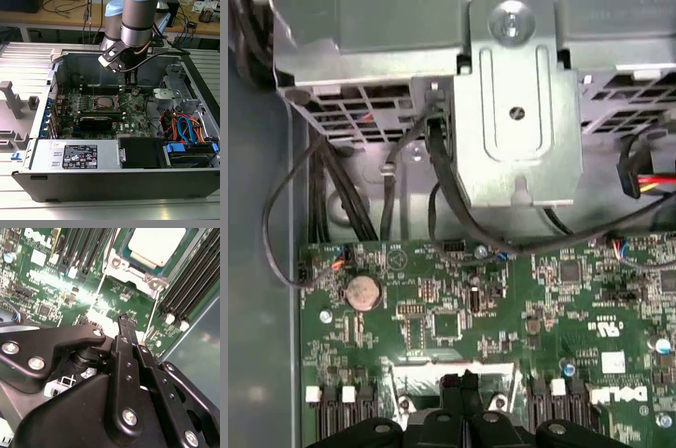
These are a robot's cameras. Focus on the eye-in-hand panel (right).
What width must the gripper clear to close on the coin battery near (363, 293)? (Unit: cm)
roughly 2.2 centimetres
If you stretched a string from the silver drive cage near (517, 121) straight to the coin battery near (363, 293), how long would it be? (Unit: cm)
roughly 13.0 centimetres
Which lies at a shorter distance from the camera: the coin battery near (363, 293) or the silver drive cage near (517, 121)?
the silver drive cage
